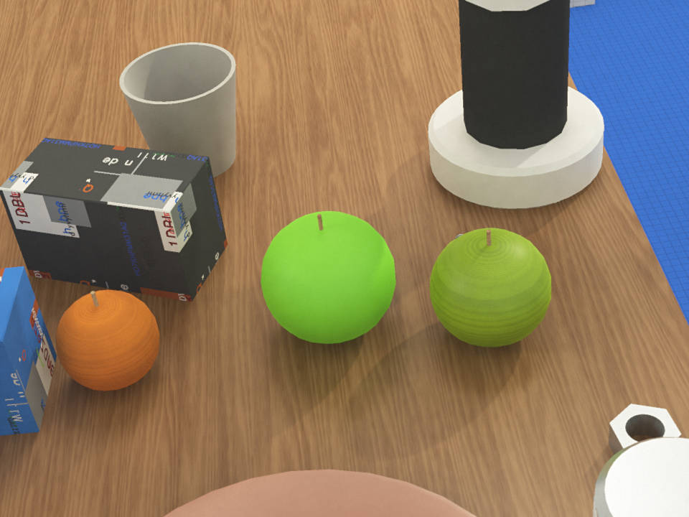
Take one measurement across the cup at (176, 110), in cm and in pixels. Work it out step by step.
Physical size ~ 7.4 cm
Edge pixels: (131, 110), (235, 110)
Size in pixels = 235 - 131 = 104 px
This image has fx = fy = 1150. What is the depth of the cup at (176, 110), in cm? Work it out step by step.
Distance from the camera = focal length * physical size / size in pixels = 1150 * 7.4 / 104 = 81.8 cm
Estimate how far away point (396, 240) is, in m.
0.78
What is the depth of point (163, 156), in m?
0.75
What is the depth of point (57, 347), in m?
0.68
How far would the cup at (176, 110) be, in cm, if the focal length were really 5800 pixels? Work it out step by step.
Distance from the camera = focal length * physical size / size in pixels = 5800 * 7.4 / 104 = 412.7 cm
